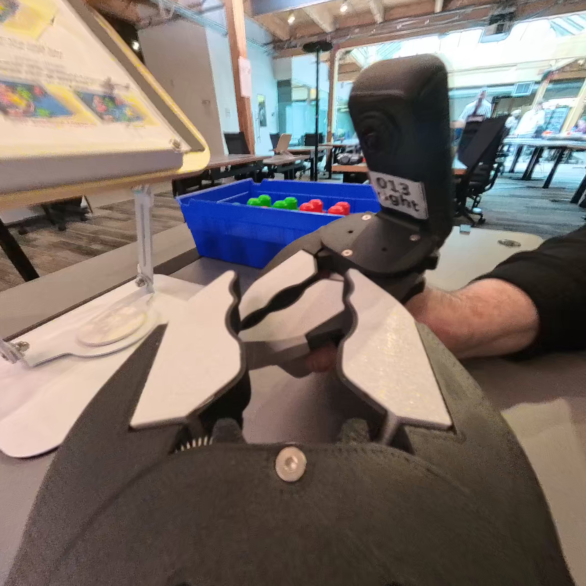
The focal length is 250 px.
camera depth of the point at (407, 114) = 10.2 cm
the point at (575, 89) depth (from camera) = 496.9 cm
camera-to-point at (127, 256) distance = 44.6 cm
